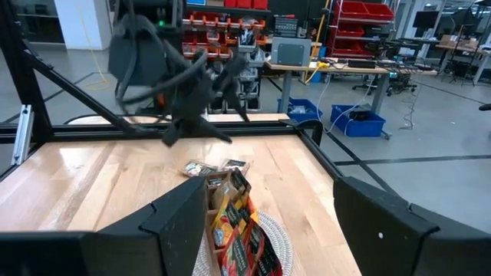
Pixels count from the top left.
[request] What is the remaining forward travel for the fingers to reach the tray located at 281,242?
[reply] around 0.231 m
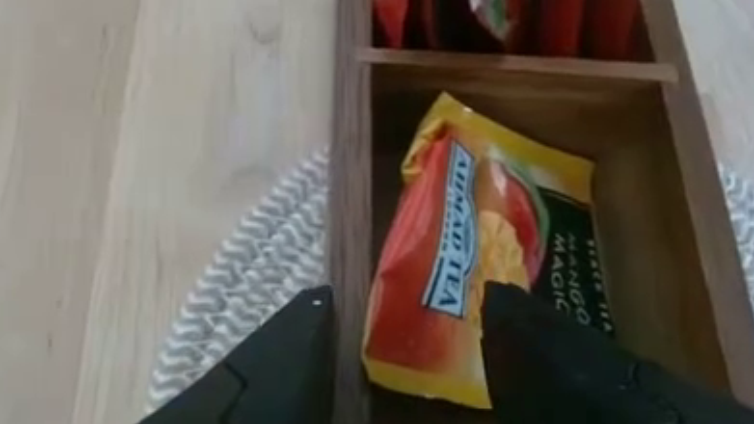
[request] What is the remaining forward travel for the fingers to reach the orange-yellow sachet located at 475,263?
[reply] around 0.006 m
